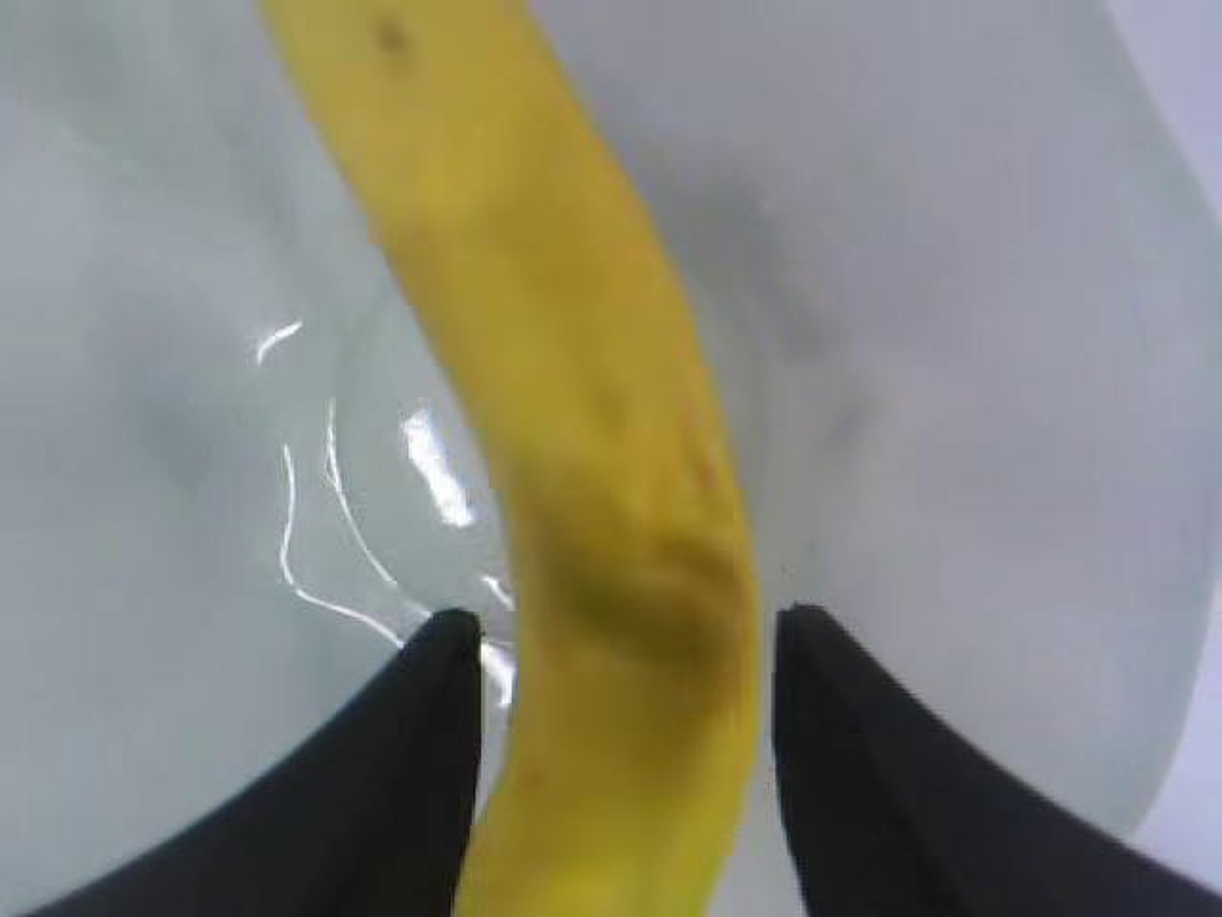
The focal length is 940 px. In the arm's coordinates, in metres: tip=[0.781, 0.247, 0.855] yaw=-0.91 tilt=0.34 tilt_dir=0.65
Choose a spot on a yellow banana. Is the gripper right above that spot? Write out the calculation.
Yellow banana: at (510, 228)
Where the gripper would land: (630, 665)
Offset right in the picture ~ -0.018 m
Offset up in the picture ~ 0.065 m
Picture right, in the arm's axes = (cos(yaw), sin(yaw)) = (cos(-0.91), sin(-0.91)) = (0.614, -0.790)
Picture up, in the arm's axes = (-sin(yaw), cos(yaw)) = (0.790, 0.614)
Move = offset right * picture right + offset up * picture up = -0.018 * (0.614, -0.790) + 0.065 * (0.790, 0.614) = (0.040, 0.054) m
New position = tip + move = (0.781, 0.247) + (0.040, 0.054) = (0.821, 0.301) m
Distance to move = sqrt(0.040**2 + 0.054**2) = 0.067 m
Lined up (within 0.02 m)? 0.067 >= 0.02, so no
